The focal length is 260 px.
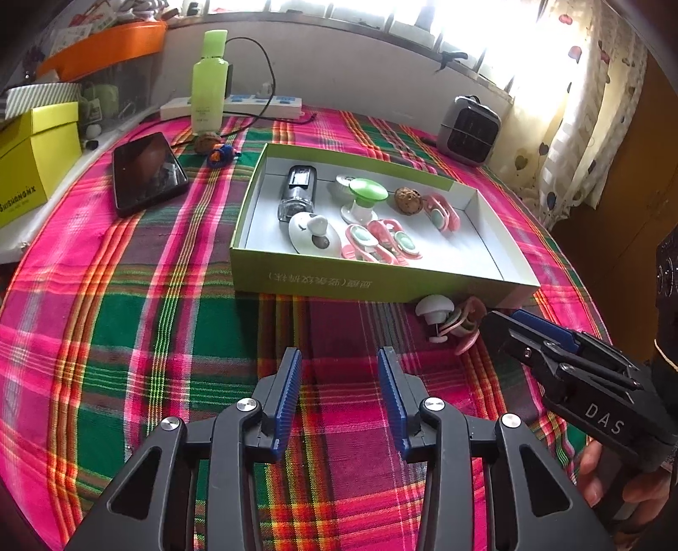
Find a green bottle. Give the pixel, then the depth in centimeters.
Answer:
[208, 85], 22.4 centimeters

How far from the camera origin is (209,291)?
0.146 meters

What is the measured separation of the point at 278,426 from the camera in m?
0.074

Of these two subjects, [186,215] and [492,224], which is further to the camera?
[492,224]

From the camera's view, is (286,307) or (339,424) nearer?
(339,424)

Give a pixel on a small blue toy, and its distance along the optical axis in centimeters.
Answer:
(223, 155), 22.5 centimeters

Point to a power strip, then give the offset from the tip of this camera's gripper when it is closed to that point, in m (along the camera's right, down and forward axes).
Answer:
[237,106], offset (-0.165, -0.332, 0.197)

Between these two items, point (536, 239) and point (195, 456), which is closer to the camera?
point (195, 456)

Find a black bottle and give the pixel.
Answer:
[299, 193]

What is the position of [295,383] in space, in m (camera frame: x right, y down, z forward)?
(-0.018, 0.040, 0.103)

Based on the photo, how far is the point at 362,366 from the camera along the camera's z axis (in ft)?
0.469

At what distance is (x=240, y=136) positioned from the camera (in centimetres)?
28.9

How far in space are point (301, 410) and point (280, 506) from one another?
2.05 inches

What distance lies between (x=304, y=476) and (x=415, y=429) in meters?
0.067

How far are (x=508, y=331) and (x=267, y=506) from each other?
0.500 ft

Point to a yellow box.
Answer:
[34,165]

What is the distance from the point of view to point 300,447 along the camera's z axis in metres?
0.108

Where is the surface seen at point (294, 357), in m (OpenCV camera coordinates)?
(-0.020, 0.031, 0.113)

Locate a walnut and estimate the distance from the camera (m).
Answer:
(206, 142), 0.225 m

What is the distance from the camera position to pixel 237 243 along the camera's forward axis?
5.43 inches

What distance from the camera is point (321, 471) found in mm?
103

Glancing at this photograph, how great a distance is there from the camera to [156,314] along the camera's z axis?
0.128 meters

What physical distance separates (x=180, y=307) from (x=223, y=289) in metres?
0.030
